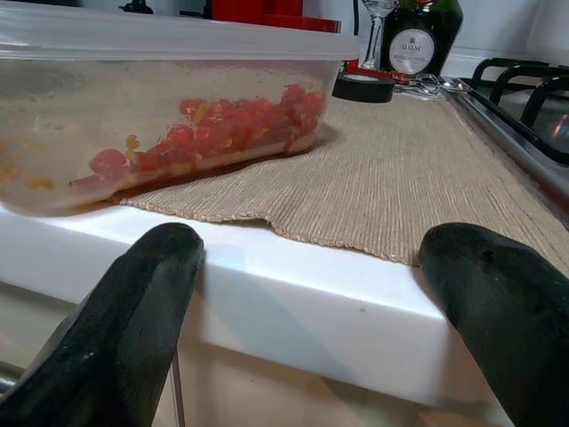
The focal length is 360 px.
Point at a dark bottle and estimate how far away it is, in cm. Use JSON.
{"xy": [421, 30], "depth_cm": 45.6}
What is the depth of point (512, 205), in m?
0.158
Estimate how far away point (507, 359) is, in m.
0.070
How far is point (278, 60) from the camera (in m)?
0.155
